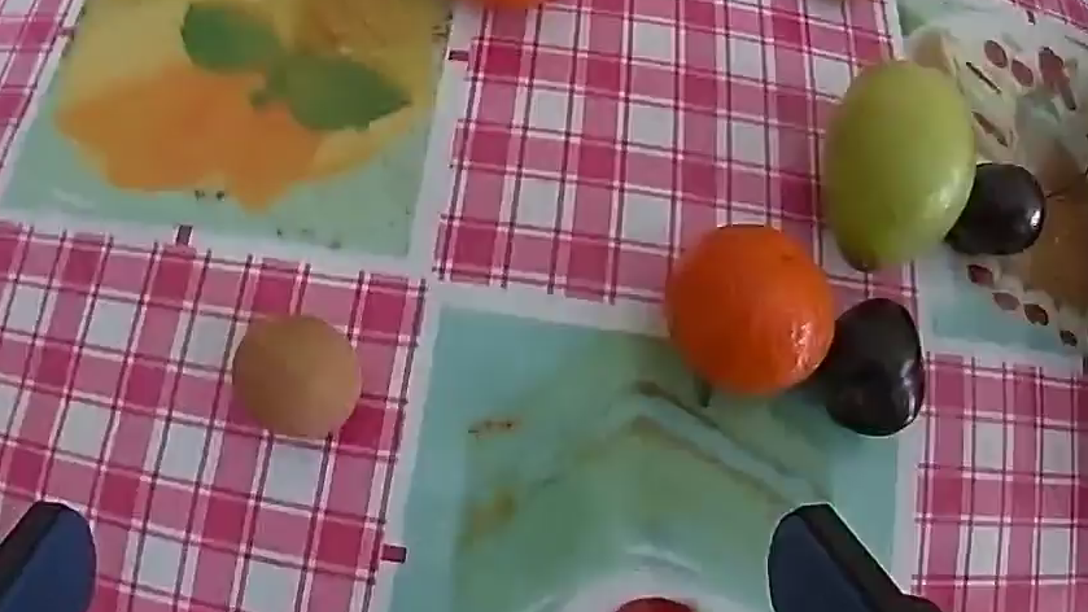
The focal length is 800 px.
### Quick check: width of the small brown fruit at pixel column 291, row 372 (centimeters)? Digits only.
2.7

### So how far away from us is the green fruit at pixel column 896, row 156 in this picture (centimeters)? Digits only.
15.4

